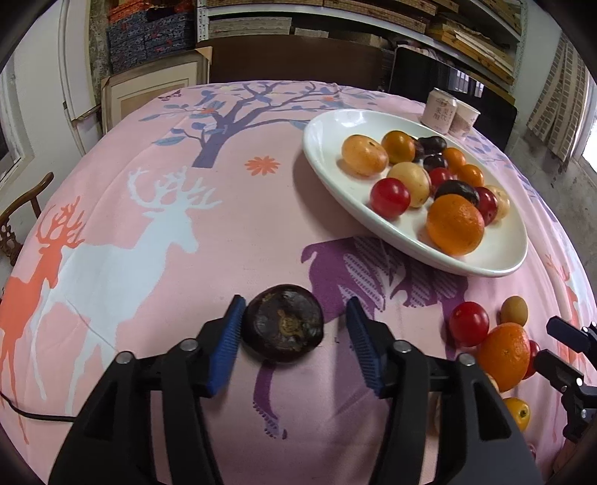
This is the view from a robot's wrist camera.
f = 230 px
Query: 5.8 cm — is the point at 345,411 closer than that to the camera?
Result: nope
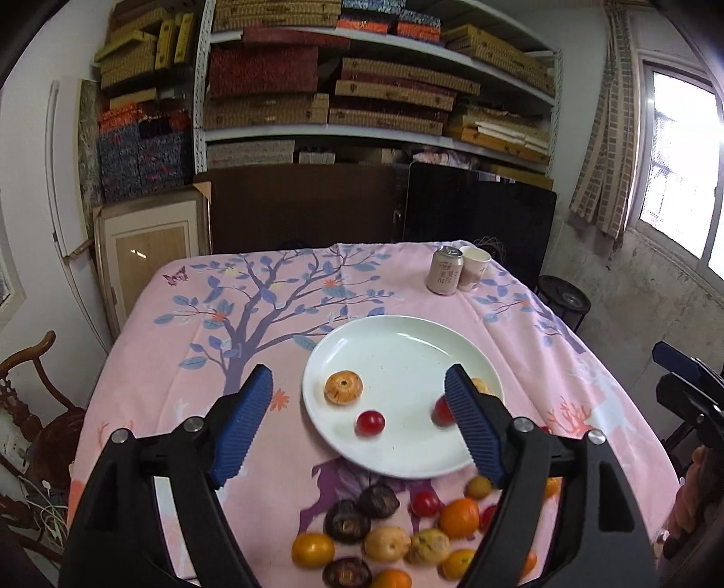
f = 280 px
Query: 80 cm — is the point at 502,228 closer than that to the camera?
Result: nope
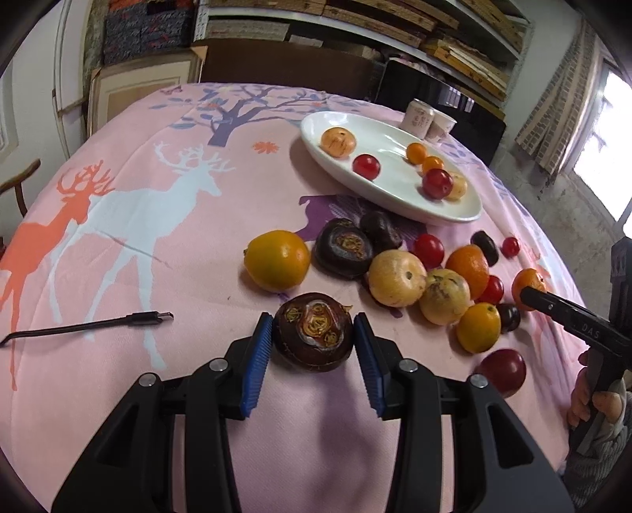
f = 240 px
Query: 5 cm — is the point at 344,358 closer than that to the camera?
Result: nope
